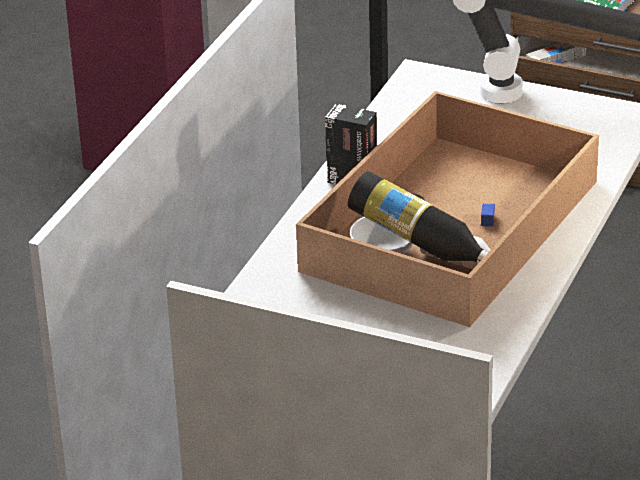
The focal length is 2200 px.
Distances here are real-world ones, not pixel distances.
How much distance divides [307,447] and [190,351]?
29.8 centimetres

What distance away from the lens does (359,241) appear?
173.92 inches

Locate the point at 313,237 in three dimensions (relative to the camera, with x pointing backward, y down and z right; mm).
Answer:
(-4469, -5, -13)

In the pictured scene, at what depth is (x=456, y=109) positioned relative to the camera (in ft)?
16.01

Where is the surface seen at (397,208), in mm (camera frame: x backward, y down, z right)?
(-4458, -64, 157)

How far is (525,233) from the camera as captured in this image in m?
4.50

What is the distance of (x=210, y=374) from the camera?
432.1 cm

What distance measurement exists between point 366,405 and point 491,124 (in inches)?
35.95

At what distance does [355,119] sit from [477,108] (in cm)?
30.5

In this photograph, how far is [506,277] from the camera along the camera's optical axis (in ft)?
14.67

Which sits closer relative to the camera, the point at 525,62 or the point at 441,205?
the point at 441,205

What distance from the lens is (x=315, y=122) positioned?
260.76 inches

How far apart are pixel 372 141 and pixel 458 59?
221.6 centimetres

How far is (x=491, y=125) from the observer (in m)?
4.85

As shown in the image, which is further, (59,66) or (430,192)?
(59,66)

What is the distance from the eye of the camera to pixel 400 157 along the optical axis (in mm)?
4811

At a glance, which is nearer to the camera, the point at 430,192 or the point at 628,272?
the point at 430,192

